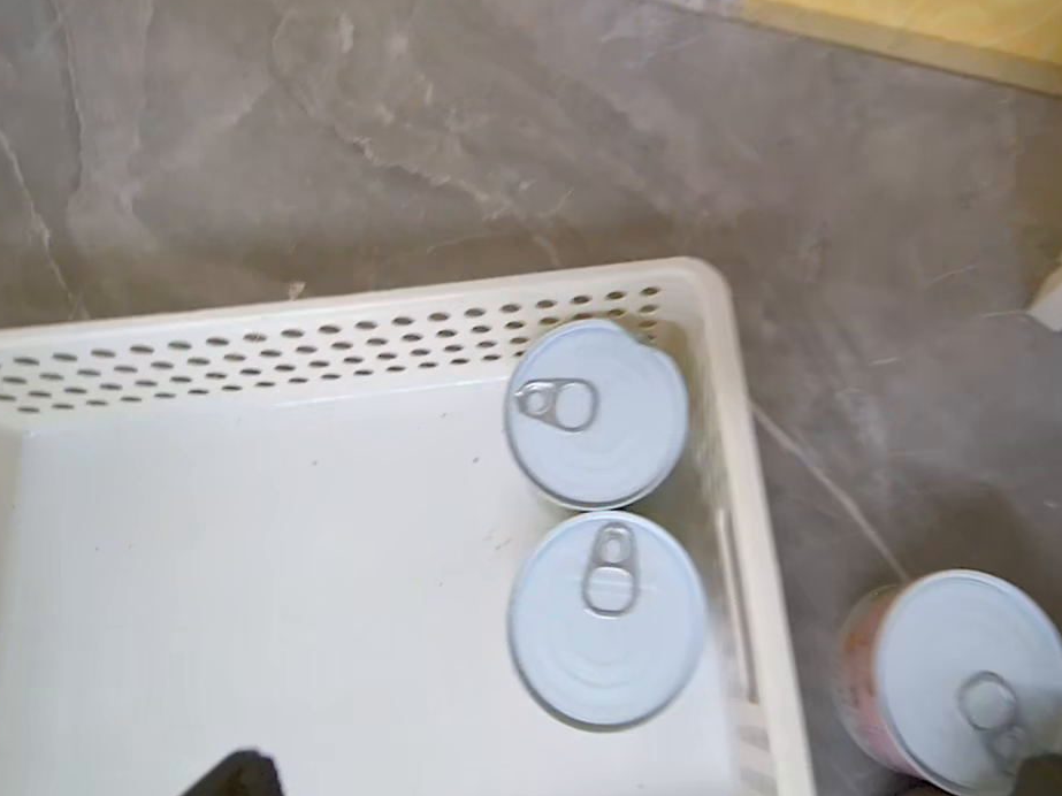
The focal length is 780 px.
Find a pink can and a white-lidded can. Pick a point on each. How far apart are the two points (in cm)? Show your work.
Pink can: pixel (952, 689), depth ≈ 28.4 cm
White-lidded can: pixel (600, 392), depth ≈ 31.2 cm
Gap in the image plane ≈ 16.4 cm
Depth gap = 31.2 - 28.4 = 2.8 cm
Total distance = sqrt(gap in the image plane^2 + depth gap^2) = sqrt(16.4^2 + 2.8^2) = 16.6 cm
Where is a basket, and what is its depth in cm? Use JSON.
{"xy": [177, 536], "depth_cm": 34.4}
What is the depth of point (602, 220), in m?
0.410
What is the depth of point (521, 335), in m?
0.344
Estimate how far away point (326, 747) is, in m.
0.322
